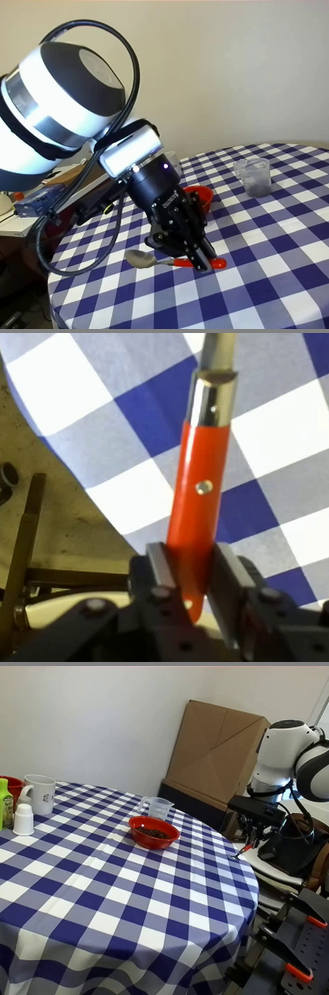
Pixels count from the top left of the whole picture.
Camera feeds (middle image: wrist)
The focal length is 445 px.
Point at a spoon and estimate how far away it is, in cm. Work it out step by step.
Location: (203, 456)
Edges: (180, 458), (225, 464)
Size in pixels = √((225 - 180)² + (464 - 458)²) = 45 px
Actual size ≈ 1.4 cm
Depth = focal length × actual size / size in pixels = 445 × 1.4 / 45 = 13.8 cm
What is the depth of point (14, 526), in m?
1.415
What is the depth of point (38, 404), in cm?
23.1
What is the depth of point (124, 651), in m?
0.120
